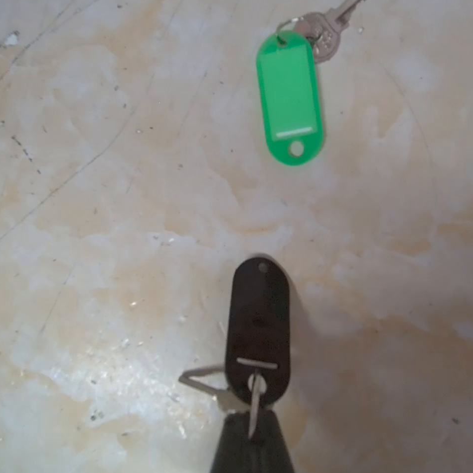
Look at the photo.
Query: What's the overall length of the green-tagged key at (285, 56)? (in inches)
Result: Approx. 2.0 inches.
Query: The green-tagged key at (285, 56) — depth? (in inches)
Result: Approx. 5.2 inches.
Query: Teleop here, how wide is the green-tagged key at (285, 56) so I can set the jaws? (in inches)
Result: Approx. 0.9 inches.
